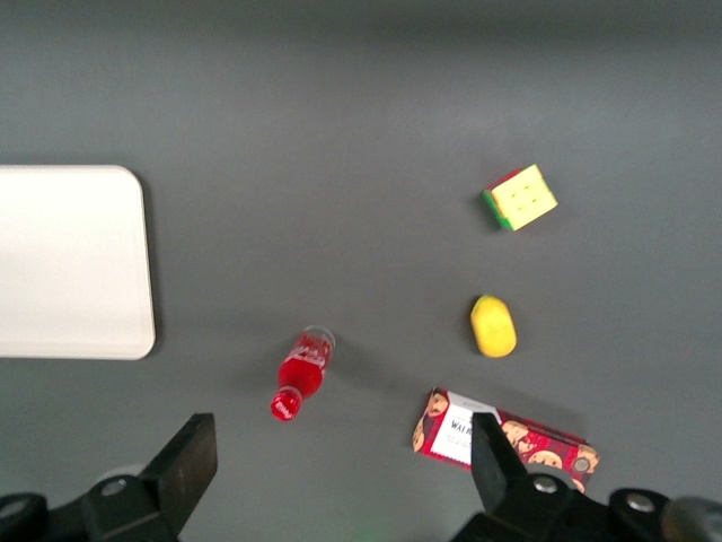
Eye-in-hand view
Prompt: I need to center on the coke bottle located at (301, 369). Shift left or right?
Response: Pretty sure it's left.

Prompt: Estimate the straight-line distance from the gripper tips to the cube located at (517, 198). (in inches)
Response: Approximately 16.8 inches.

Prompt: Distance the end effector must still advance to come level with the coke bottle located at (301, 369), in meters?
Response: About 0.321 meters, forward only.

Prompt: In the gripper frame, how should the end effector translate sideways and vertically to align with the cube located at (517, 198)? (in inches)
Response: Move the gripper 7.3 inches right and 3.7 inches up.

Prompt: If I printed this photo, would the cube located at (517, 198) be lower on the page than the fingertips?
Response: No.

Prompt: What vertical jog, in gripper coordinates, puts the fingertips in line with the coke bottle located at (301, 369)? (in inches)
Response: You'd move 3.9 inches down.

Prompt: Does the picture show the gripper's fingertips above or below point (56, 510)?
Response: In the picture, the gripper's fingertips are above point (56, 510).

